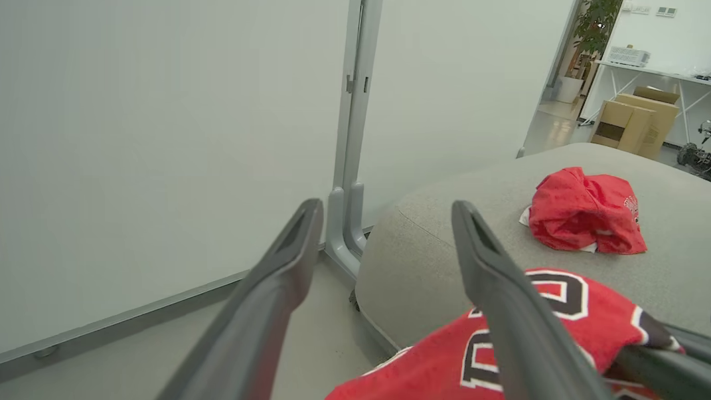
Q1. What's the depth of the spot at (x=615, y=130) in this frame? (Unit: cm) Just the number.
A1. 223.2

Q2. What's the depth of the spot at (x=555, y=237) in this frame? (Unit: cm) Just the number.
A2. 42.1

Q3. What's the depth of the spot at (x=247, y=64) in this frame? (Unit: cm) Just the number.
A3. 55.0

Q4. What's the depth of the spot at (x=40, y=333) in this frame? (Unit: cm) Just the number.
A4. 53.1

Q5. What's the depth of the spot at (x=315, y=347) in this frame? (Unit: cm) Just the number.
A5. 67.4

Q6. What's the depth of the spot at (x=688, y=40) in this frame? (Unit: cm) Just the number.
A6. 267.4

